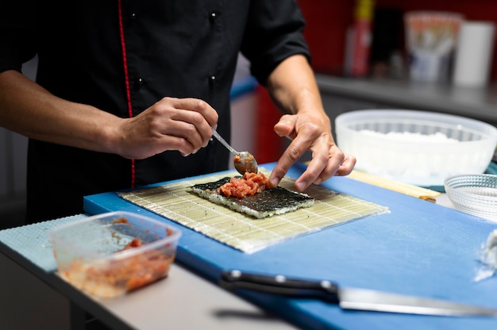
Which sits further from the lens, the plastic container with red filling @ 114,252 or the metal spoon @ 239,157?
The metal spoon.

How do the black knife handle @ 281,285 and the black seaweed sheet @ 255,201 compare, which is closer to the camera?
The black knife handle.

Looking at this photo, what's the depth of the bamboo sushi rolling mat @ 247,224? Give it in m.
1.070 m.

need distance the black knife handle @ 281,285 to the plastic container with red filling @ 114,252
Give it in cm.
21.0 cm.

